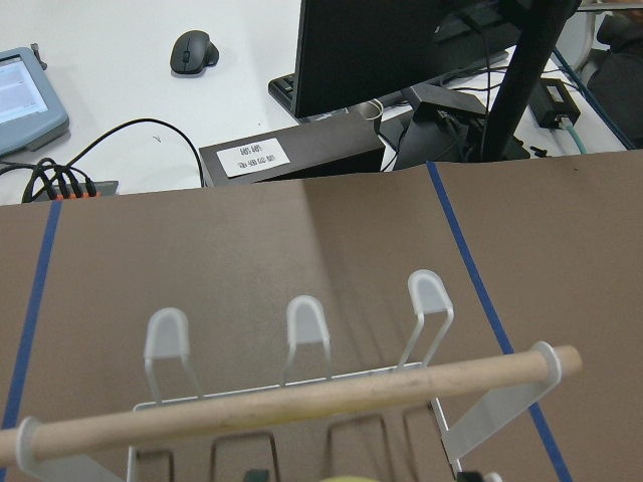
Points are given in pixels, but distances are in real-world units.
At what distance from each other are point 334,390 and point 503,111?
505 mm

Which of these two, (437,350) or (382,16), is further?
(382,16)

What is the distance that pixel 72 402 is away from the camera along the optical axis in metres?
0.351

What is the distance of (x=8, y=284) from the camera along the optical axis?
16.04 inches

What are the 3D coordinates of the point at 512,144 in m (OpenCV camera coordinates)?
(0.292, -0.147, 0.715)

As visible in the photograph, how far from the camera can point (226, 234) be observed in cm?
45.7

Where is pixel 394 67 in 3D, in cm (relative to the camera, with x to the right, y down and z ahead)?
(8.3, -19.8, 53.6)

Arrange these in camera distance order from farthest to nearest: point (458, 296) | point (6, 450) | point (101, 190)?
point (101, 190) > point (458, 296) > point (6, 450)

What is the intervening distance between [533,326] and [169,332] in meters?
0.330

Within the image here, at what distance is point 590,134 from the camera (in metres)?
0.761

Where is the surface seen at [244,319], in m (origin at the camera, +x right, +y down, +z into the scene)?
(-0.068, 0.070, 0.403)

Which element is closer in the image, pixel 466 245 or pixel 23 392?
pixel 23 392

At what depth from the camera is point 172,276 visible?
16.68 inches

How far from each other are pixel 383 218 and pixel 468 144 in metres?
0.262

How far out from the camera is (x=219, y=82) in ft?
2.540

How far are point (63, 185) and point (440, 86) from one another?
58.4 cm

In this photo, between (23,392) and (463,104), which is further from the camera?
(463,104)

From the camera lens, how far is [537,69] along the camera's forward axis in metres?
0.540

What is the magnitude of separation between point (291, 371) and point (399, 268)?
0.473 ft

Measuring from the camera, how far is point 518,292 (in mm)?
439

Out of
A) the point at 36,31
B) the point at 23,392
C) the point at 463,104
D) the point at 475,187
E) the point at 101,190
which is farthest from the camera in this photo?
the point at 36,31

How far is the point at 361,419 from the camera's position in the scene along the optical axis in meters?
0.358

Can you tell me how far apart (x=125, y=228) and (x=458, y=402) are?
1.124 ft
